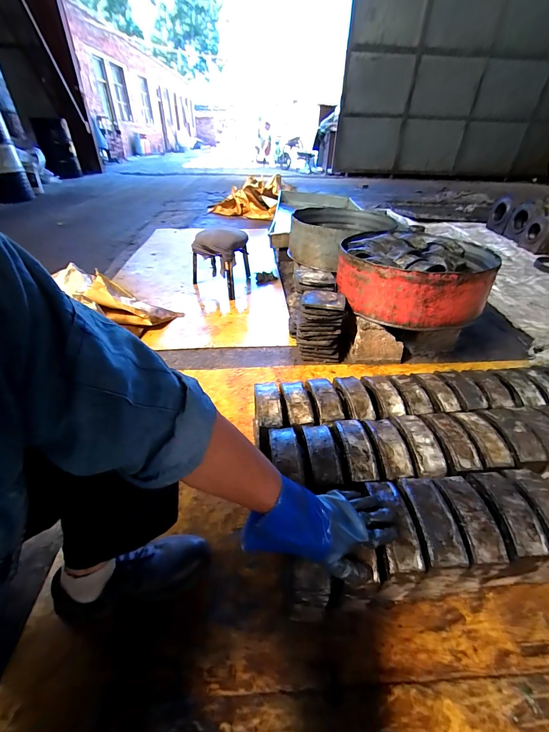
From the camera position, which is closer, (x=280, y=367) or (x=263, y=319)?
(x=280, y=367)

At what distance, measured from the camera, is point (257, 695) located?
49.8cm

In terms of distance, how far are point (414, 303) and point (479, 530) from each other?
0.698 metres

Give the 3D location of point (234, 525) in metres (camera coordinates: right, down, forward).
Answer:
(-0.096, 0.379, 0.725)

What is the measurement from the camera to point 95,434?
248 mm

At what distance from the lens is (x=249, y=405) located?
103.2cm

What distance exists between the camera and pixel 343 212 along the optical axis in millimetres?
1744

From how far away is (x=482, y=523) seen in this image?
544 mm

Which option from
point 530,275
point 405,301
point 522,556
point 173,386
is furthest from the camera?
point 530,275

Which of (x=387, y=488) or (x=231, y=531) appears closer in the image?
(x=387, y=488)

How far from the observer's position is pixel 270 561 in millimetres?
655

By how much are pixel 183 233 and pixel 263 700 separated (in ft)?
8.920

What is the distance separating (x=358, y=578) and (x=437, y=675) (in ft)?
0.798

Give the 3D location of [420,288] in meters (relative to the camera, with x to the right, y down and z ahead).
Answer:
(0.467, -0.247, 0.979)

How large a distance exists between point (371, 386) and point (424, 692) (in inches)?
22.97

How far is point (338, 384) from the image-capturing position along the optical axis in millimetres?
852

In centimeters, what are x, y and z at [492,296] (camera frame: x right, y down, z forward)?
(124.0, -39.7, 174.1)

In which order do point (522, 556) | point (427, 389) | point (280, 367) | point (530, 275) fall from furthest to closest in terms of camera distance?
point (530, 275)
point (280, 367)
point (427, 389)
point (522, 556)

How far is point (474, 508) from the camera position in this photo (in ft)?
1.851

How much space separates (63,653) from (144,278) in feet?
5.764

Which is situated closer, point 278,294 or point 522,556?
point 522,556

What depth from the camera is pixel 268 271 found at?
1923 mm

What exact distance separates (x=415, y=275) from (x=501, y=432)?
0.514 metres
